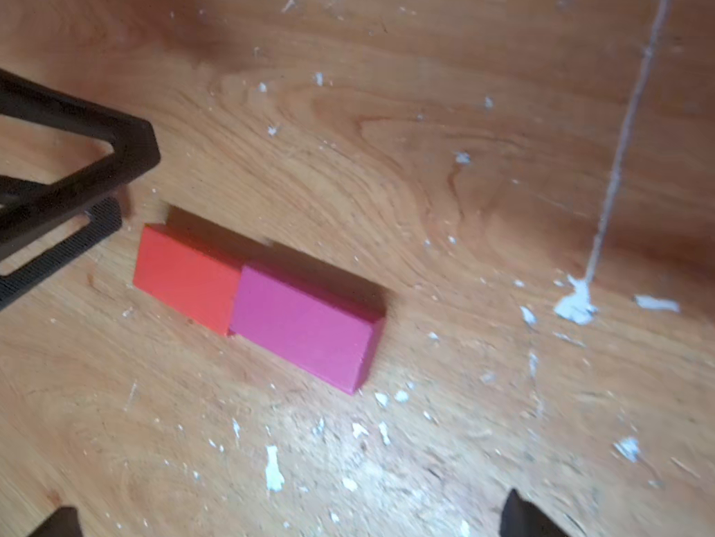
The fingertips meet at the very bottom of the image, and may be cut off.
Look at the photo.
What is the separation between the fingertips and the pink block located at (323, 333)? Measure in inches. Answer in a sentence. It's 3.6 in.
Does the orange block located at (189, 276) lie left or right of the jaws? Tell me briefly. Left, as far as I can tell.
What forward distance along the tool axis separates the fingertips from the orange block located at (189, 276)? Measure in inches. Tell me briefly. 5.0 in or so.
